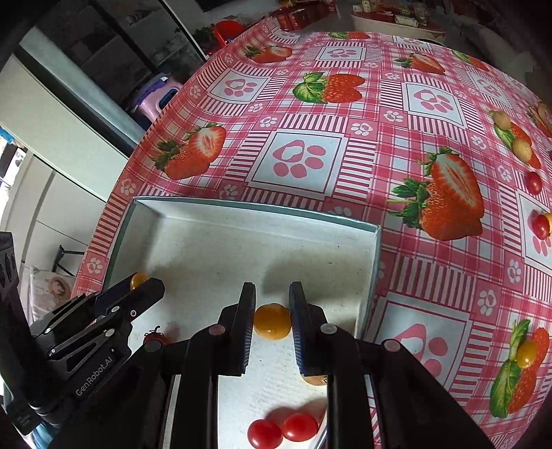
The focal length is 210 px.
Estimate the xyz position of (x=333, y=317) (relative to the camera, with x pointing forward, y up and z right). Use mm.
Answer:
(116, -49, 38)

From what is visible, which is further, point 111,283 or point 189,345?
point 111,283

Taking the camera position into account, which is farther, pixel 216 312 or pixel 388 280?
pixel 216 312

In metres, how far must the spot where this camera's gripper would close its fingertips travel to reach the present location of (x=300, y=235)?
0.041

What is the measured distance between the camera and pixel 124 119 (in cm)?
78.2

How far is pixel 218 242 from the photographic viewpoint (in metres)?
0.159

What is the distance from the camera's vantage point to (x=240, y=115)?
0.228m

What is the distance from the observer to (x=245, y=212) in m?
0.130

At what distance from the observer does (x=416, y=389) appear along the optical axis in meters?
0.042

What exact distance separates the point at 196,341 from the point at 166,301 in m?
0.114

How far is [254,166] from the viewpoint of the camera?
0.608ft

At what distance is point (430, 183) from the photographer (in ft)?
0.405

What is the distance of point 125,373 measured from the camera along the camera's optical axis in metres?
0.046

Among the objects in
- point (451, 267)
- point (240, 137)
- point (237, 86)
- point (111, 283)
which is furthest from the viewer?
point (237, 86)

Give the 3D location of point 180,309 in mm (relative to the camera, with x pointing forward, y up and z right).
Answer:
(151, -59, -72)

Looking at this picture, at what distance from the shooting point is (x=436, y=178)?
12.2 centimetres

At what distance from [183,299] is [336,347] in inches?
5.11

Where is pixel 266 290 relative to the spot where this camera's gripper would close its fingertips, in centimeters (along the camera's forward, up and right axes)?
(0.6, 0.1, -0.4)

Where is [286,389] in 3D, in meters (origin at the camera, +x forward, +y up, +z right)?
(0.107, -0.096, 0.010)

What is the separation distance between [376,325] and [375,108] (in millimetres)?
193

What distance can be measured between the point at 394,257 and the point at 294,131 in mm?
145

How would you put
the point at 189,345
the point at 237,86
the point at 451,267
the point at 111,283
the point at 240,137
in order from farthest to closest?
1. the point at 237,86
2. the point at 240,137
3. the point at 111,283
4. the point at 451,267
5. the point at 189,345

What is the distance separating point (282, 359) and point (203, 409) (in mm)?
87

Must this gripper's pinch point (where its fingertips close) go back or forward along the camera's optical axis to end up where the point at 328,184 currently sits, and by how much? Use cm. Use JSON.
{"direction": "forward", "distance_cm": 2.4}

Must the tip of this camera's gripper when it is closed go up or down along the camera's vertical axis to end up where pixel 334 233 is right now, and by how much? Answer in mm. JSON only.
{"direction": "up", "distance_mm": 38}

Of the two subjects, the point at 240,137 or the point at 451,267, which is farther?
the point at 240,137

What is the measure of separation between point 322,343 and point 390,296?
0.227 ft
